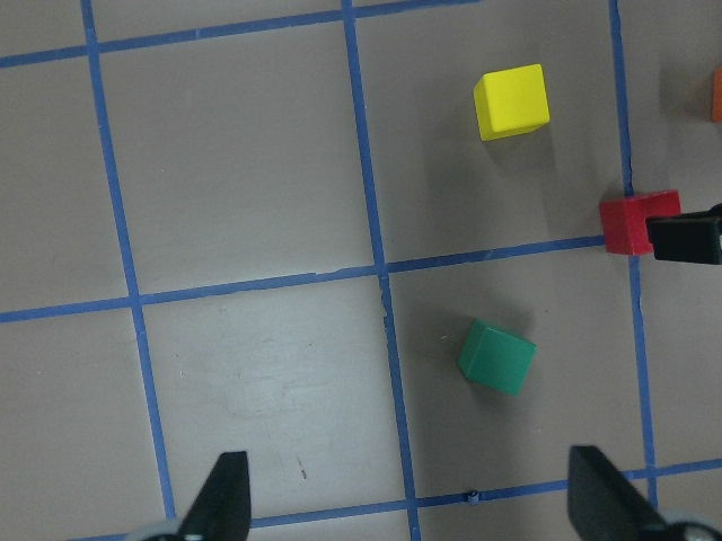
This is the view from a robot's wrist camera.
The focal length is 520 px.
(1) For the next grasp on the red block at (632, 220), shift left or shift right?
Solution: right
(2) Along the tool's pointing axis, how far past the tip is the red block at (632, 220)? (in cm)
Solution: I'd say 30 centimetres.
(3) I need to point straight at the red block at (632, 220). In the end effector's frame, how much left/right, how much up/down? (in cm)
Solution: The gripper should go 21 centimetres to the right and 7 centimetres up.
